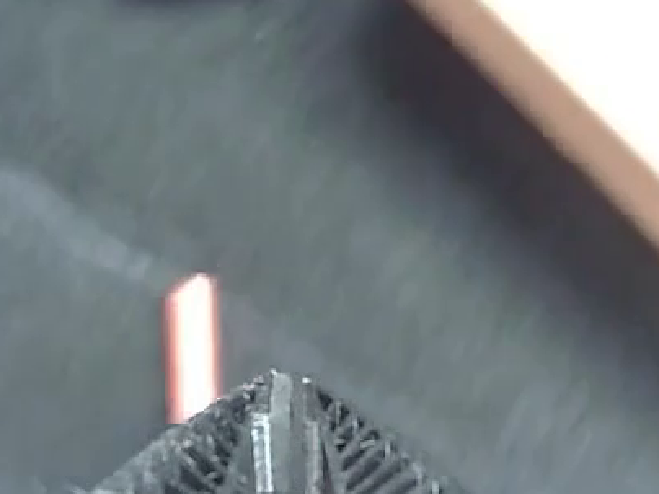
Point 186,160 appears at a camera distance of 154 millimetres.
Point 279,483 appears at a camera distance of 120 millimetres.
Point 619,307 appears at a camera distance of 156 millimetres.
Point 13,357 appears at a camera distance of 162 millimetres.
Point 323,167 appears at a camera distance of 153 millimetres.
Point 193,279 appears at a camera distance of 154 millimetres.
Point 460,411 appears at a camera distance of 159 millimetres.
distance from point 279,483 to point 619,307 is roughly 81 millimetres
